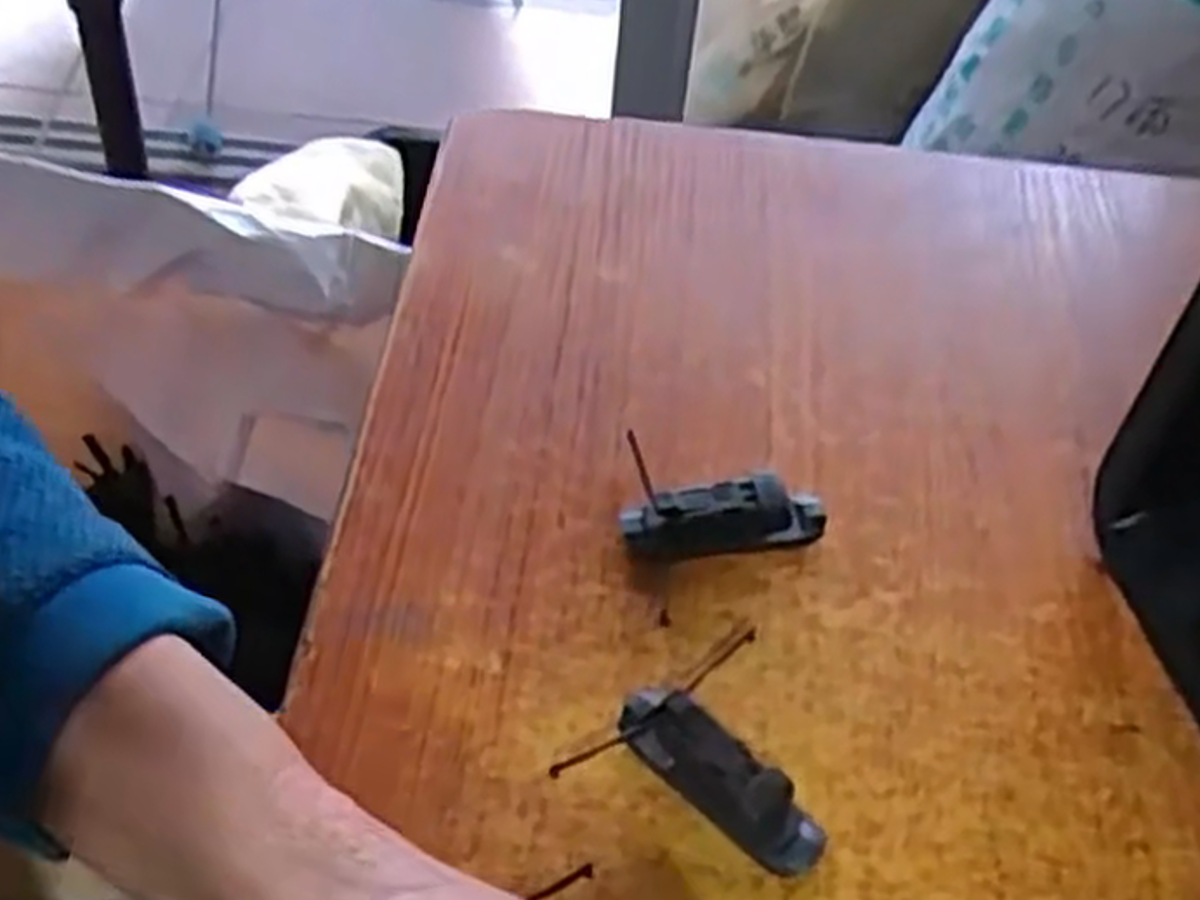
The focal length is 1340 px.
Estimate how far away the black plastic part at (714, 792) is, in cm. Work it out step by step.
Edges: (631, 697), (818, 862)
True size ≈ 7.8 cm
Size in pixels = √((818 - 631)² + (862 - 697)²) = 249 px
Distance from the camera = focal length × true size / size in pixels = 1340 × 7.8 / 249 = 42.0 cm
